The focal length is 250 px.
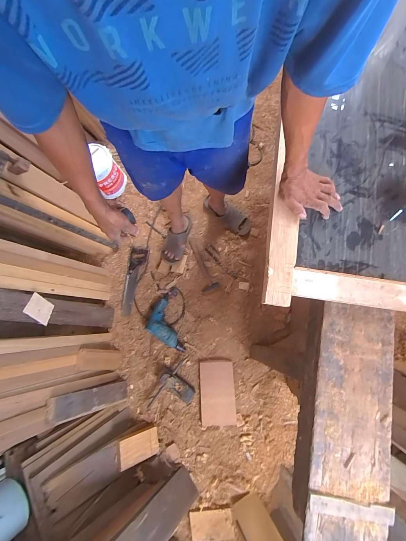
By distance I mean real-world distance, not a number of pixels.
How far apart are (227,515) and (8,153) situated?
4.973 feet

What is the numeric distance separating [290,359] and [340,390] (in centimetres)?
20.7

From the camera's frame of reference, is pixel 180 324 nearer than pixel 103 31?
No

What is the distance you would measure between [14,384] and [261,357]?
2.615 feet

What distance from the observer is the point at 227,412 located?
1.071 m

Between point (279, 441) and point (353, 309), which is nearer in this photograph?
point (353, 309)

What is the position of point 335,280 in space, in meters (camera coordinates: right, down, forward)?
(0.321, 0.025, 0.608)

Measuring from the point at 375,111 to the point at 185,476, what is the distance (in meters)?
1.384

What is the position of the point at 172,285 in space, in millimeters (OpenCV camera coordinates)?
(-149, 76, 1234)

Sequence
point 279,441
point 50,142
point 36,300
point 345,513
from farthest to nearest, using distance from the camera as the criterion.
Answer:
point 279,441 > point 36,300 > point 345,513 > point 50,142

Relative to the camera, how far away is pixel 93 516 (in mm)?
843

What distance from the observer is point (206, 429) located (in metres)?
1.074

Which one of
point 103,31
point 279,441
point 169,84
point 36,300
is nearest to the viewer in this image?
point 103,31

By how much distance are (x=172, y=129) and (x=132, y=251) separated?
0.808 meters

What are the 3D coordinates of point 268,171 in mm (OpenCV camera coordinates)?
(348, -532, 1344)

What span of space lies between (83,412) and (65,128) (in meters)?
0.875

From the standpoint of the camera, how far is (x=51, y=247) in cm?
112.8

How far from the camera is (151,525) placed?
78.6 cm

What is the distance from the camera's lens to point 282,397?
1.051 meters

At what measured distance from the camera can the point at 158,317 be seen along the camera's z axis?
1157mm

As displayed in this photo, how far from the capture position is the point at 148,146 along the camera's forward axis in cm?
56.3

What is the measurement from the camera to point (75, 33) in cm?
23.4

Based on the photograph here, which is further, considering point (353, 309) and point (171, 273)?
point (171, 273)
